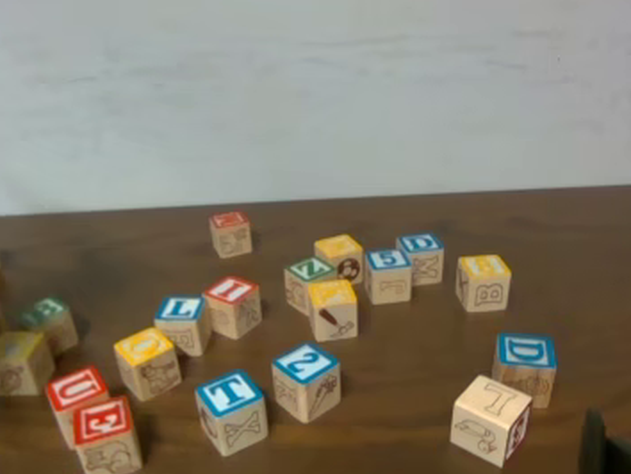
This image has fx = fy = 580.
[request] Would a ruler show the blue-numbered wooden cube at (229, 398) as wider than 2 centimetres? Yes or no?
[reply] yes
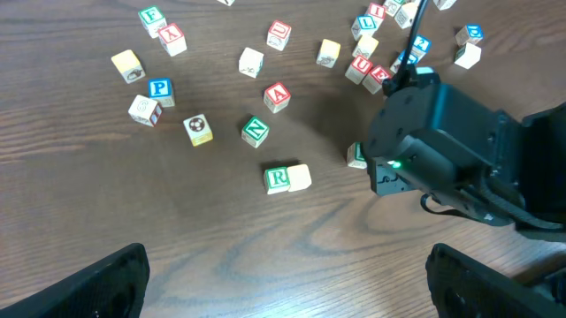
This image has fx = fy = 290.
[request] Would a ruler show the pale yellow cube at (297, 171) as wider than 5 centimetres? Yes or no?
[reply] no
